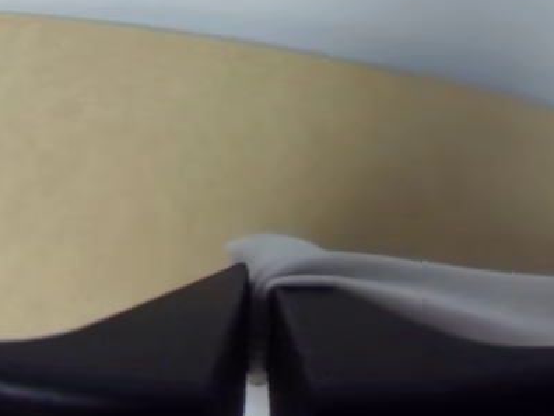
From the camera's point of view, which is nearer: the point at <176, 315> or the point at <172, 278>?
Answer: the point at <176, 315>
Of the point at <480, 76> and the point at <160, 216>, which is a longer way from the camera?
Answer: the point at <480, 76>
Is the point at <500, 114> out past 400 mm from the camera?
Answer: no
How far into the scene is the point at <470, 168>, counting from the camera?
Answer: 271 mm
